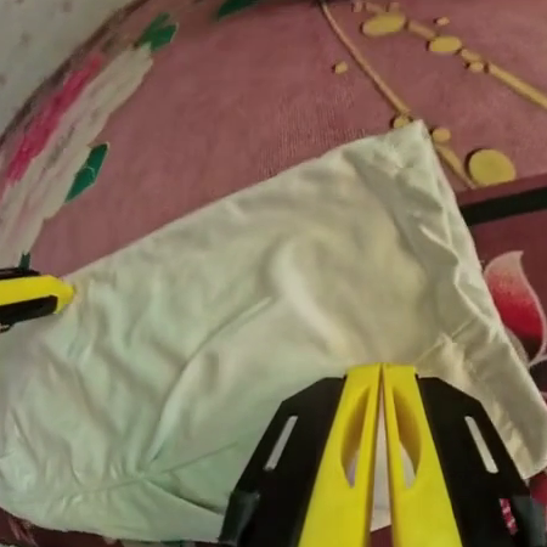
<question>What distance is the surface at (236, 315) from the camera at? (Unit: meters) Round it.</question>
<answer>approximately 0.30m</answer>
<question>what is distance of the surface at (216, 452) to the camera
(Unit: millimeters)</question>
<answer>approximately 260mm</answer>
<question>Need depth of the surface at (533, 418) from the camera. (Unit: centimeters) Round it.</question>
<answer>approximately 15cm</answer>
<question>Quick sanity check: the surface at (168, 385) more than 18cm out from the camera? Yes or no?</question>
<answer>yes</answer>
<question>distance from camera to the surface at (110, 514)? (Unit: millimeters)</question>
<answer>approximately 299mm</answer>
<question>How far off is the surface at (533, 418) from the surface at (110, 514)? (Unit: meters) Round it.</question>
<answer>approximately 0.41m</answer>
